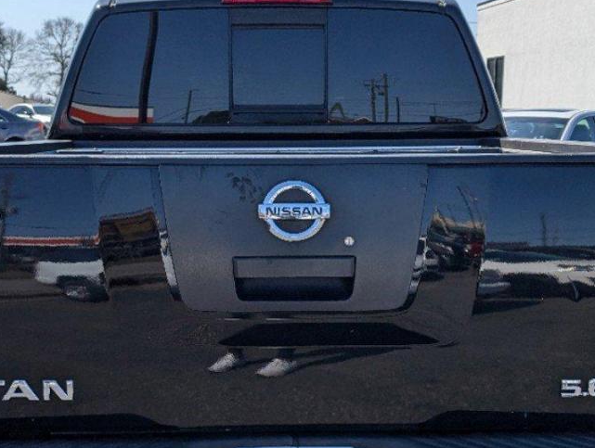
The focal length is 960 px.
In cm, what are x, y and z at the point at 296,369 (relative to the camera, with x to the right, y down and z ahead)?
(0, 37, 242)

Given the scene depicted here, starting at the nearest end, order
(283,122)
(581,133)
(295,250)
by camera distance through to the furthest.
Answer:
(295,250) → (283,122) → (581,133)

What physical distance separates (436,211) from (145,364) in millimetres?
837

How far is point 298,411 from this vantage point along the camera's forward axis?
96.7 inches

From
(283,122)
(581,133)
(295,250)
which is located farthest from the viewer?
(581,133)

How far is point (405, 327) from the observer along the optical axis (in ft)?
7.98

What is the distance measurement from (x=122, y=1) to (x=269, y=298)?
1.93 m

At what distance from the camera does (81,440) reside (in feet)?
8.11

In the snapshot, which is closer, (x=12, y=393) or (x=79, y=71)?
(x=12, y=393)

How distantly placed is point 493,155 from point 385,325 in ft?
1.73

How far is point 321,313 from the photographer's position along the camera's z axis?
2.41 metres

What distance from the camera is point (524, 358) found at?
8.12 ft

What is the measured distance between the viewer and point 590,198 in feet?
8.17

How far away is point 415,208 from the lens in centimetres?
243

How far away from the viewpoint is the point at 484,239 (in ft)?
8.01

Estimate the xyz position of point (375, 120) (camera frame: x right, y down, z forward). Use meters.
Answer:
(0.31, -0.41, 3.77)

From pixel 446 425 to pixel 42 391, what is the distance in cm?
105

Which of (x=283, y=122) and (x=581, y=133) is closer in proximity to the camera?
(x=283, y=122)

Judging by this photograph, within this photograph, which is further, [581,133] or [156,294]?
[581,133]

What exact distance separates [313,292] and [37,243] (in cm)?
70

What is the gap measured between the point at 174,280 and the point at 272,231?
277 mm

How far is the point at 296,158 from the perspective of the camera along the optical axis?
7.97ft

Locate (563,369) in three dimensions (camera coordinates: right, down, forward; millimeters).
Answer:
(695, 381, 2494)
